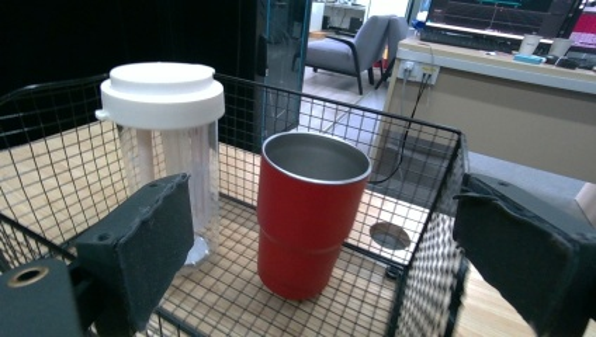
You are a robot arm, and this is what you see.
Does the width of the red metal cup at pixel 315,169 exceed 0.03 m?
yes
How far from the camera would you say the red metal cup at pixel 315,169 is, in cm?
27.9 cm from the camera.
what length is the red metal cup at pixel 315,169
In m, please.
Estimated 0.144 m.
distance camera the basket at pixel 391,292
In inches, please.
Looks like 11.8 in.
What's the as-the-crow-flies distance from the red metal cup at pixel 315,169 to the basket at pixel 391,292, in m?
My estimate is 0.145 m.
